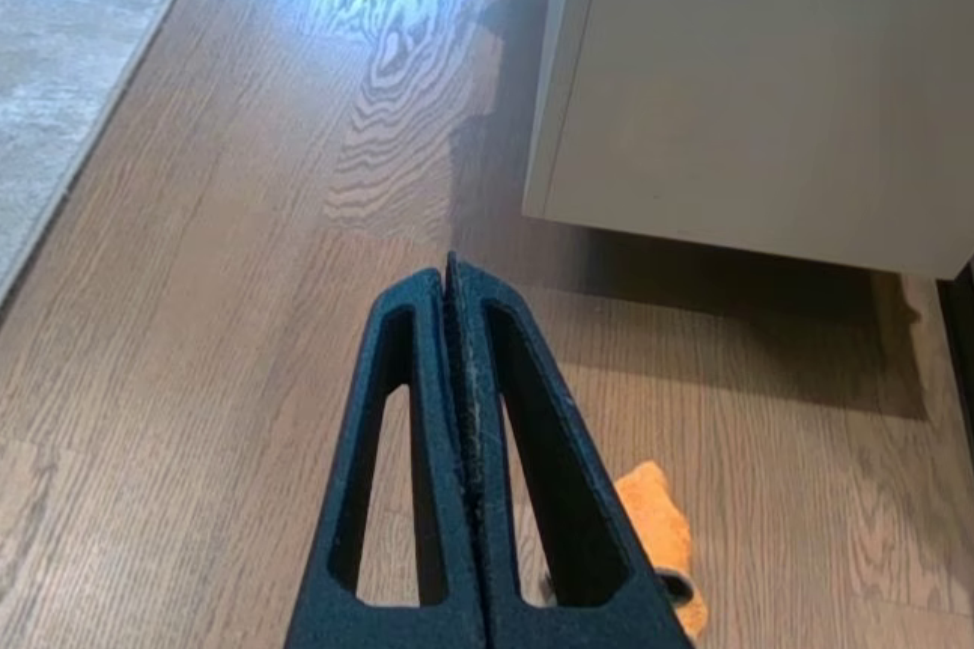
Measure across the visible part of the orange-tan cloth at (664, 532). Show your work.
True size ≈ 13.4 cm
Opposite edges: (634, 468), (707, 622)
Size in the image = √((707 - 634)² + (622 - 468)²) = 170 px
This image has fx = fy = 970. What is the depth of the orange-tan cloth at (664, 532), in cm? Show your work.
Distance = focal length · true size / size in the image = 970 · 13.4 / 170 = 76.5 cm
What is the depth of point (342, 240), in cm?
101.6
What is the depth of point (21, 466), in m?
0.84
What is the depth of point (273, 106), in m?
1.14
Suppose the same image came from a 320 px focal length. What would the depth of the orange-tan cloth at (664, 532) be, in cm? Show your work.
Distance = focal length · true size / size in the image = 320 · 13.4 / 170 = 25.2 cm
